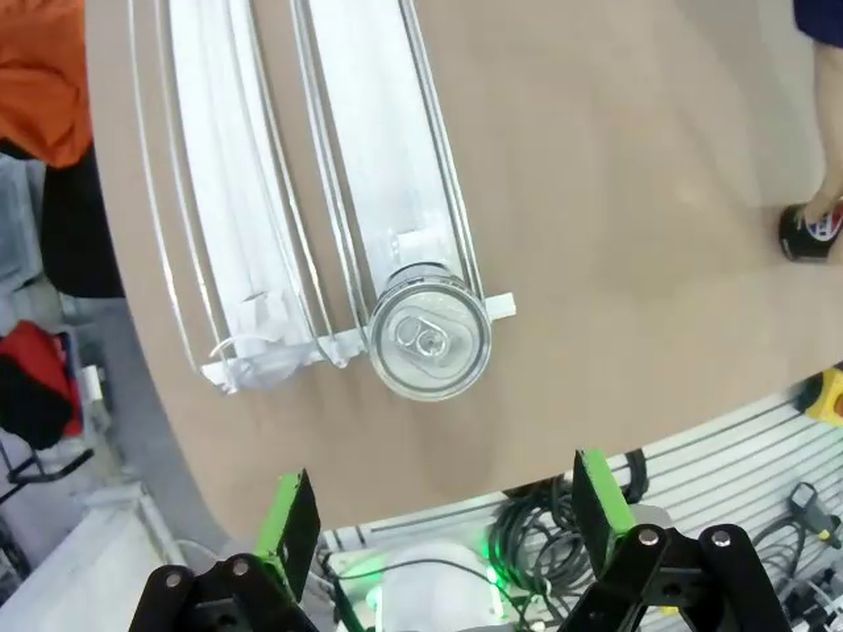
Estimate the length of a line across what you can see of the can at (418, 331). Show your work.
Physical size ~ 5.2 cm
Endpoints: (372, 331), (490, 331)
Size in pixels = 490 - 372 = 118 px
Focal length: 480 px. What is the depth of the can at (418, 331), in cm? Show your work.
Depth = focal length * physical size / size in pixels = 480 * 5.2 / 118 = 21.2 cm
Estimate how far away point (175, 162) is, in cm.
32.1
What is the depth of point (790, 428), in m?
0.542
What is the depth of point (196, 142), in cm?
31.7
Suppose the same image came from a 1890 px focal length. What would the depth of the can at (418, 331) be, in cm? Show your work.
Depth = focal length * physical size / size in pixels = 1890 * 5.2 / 118 = 83.3 cm
